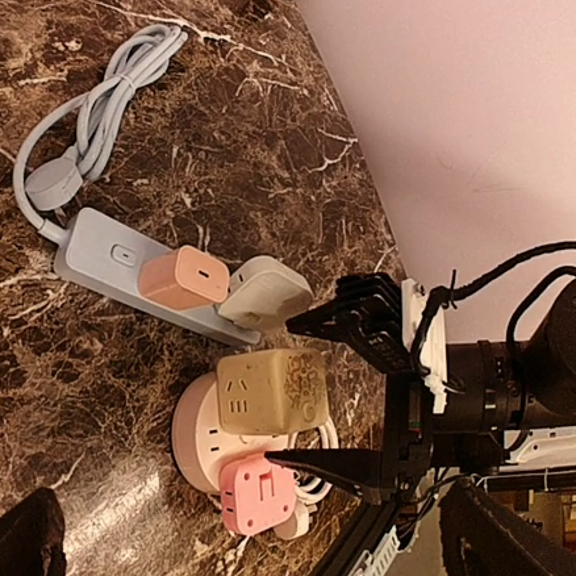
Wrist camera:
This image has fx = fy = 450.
Is the white adapter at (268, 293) right or left of the gripper's fingertips from this viewpoint?
Answer: right
Would the pink plug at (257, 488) be close enough for the gripper if its fingertips can move just 0.4 m? Yes or no?
Answer: yes
Is the pink plug down or up from the white adapter as it appears in the image?
Answer: down
